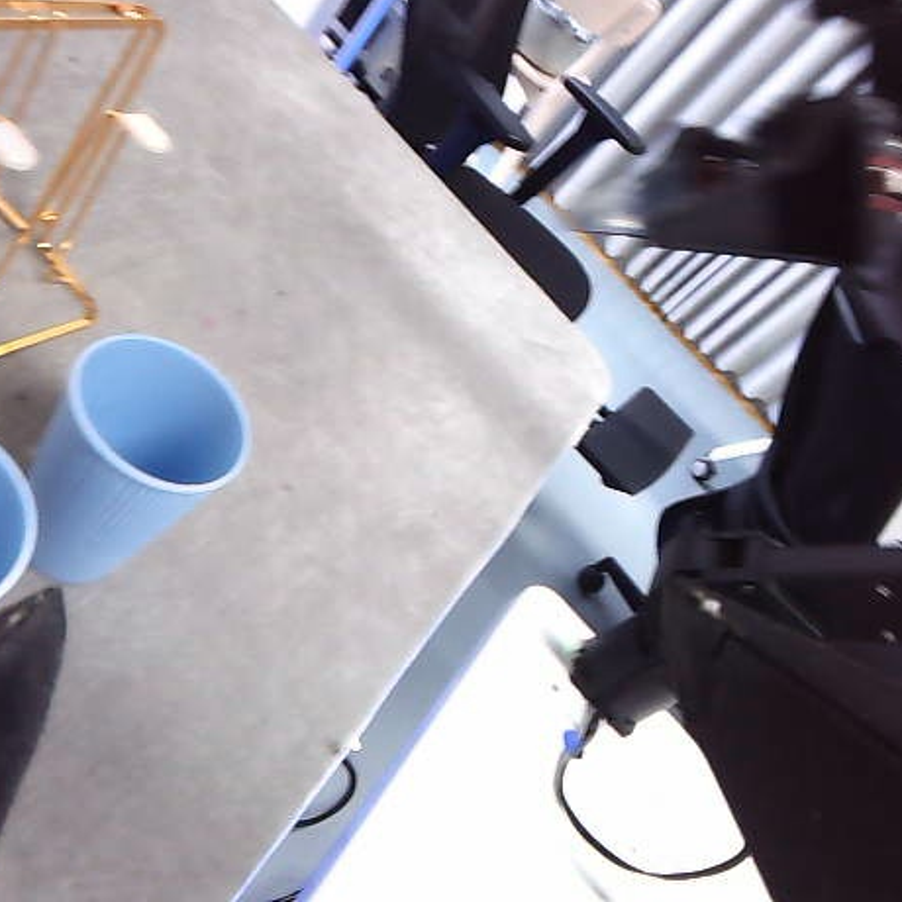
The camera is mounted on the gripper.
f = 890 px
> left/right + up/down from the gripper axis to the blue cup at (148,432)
Left by 10.5 cm / down by 7.9 cm.
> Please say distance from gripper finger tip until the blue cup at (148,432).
Roughly 31.8 cm.
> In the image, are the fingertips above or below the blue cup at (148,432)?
Below.
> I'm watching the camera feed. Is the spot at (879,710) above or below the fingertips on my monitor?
Below.
